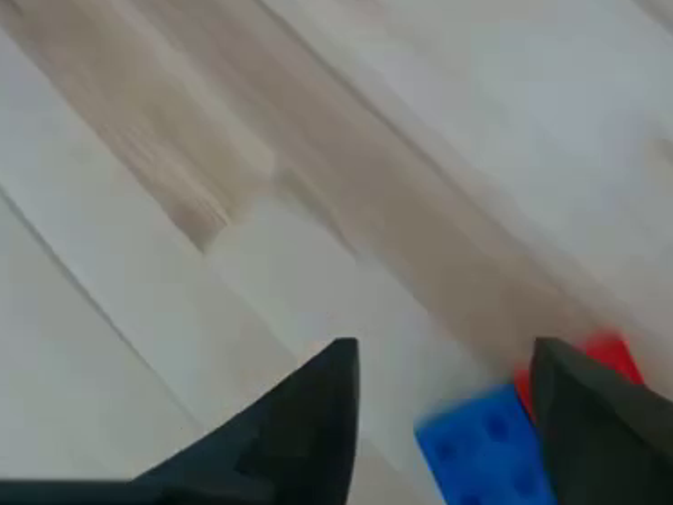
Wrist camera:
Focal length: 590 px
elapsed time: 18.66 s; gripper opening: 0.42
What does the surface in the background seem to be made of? It seems to be made of wood or something with a wood-grain finish.
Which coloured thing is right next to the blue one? The red one.
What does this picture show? A close, slightly blurry view past two dark gripper fingers shows a blue object and a red object on a pale wooden surface.
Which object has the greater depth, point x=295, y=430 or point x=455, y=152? Point x=455, y=152
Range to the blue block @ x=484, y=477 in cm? 15.9 cm
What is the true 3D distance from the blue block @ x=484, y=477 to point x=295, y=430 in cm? 11.0 cm
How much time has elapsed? The elapsed time is 18.66 s.
